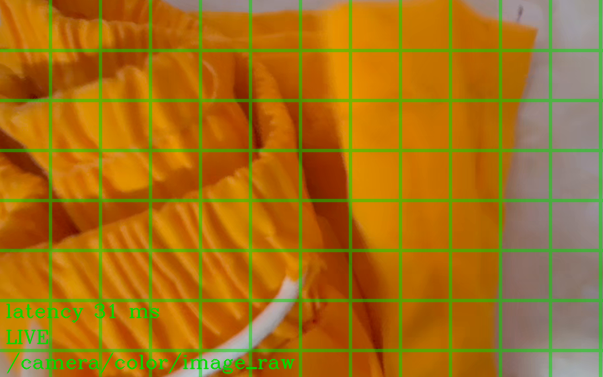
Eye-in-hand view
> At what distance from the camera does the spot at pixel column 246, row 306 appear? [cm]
11.2
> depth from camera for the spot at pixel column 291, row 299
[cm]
10.9
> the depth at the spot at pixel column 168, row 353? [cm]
11.6
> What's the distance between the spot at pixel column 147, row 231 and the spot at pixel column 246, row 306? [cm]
2.6
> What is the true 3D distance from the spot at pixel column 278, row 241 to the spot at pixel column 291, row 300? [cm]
1.3
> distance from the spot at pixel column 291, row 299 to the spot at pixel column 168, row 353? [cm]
3.0
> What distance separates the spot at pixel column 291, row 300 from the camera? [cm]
10.9
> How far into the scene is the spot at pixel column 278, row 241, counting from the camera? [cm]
11.0
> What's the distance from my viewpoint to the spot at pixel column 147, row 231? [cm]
10.9
